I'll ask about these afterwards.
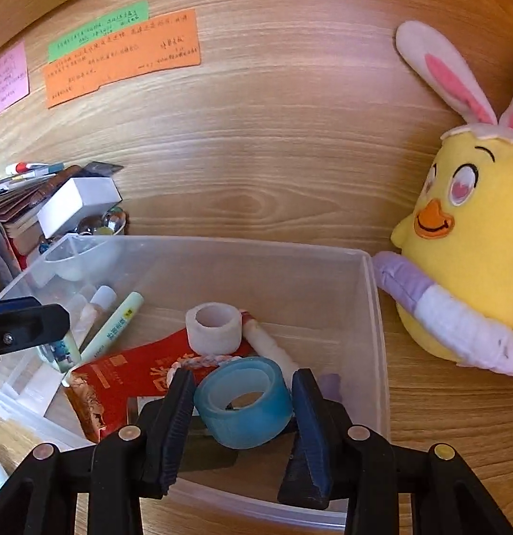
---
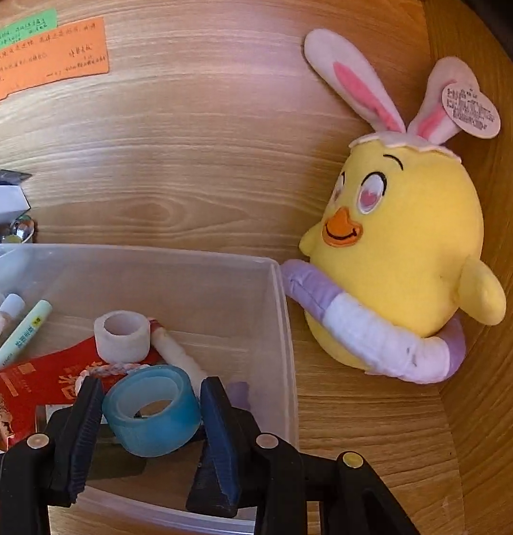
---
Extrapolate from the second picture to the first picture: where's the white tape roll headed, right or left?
right

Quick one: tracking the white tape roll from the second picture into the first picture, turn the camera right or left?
right

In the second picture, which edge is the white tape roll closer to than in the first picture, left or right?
left

